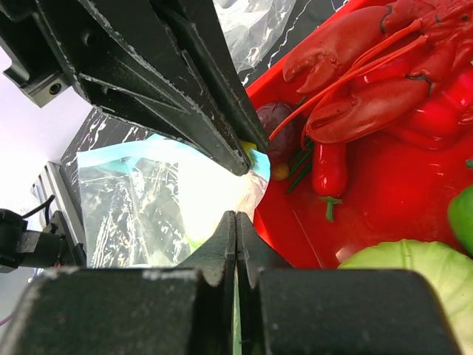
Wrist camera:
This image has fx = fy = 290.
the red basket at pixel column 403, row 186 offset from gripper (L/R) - Right 140 mm
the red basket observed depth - 242 mm
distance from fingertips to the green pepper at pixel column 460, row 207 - 129 mm
